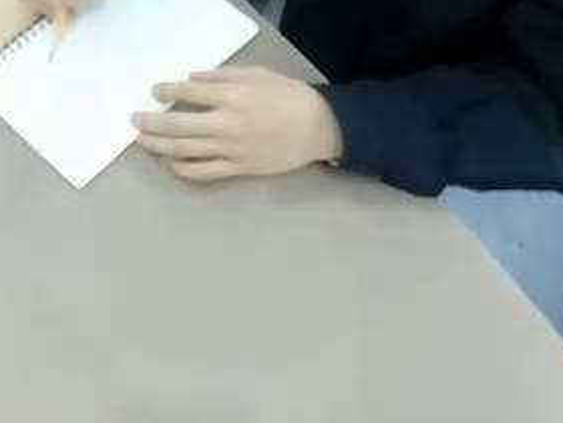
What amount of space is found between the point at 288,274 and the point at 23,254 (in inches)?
7.96

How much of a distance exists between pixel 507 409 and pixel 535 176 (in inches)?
7.30

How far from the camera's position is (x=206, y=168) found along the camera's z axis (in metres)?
0.549

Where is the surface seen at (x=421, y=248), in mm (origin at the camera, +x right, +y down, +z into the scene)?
(110, 28, 572)

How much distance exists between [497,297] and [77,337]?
1.073 feet

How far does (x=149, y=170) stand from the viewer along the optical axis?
567mm

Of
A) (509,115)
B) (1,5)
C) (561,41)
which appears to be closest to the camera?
(561,41)

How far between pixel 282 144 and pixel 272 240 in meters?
0.074

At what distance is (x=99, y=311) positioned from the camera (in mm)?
522

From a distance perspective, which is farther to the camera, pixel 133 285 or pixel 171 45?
pixel 171 45

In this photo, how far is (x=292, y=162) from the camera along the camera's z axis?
0.556 meters

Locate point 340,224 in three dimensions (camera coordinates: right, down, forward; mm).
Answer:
(46, 10, 570)

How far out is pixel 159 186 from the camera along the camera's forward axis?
564mm

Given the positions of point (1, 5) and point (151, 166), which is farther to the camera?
point (1, 5)

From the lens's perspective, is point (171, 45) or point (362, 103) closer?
point (362, 103)

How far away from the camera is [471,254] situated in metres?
0.577

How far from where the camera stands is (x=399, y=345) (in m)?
0.542

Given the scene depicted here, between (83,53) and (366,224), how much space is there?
27.4 centimetres

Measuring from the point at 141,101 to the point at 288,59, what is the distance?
130mm

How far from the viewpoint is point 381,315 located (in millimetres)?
549

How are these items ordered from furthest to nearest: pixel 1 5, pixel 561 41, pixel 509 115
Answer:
1. pixel 1 5
2. pixel 509 115
3. pixel 561 41

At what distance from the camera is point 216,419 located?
1.656 feet

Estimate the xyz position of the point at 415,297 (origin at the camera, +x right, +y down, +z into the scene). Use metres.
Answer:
(0.104, 0.064, 0.557)
